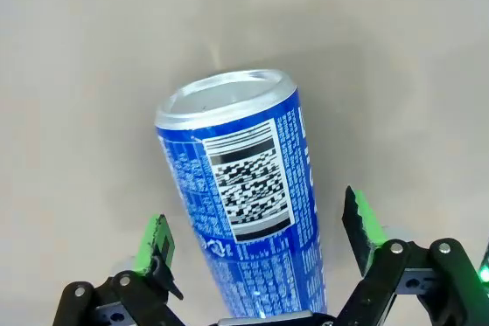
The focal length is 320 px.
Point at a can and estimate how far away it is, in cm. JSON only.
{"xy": [241, 197], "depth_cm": 9.6}
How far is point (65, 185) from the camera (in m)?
0.153
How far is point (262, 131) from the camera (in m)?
0.092
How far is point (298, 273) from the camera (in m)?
0.113
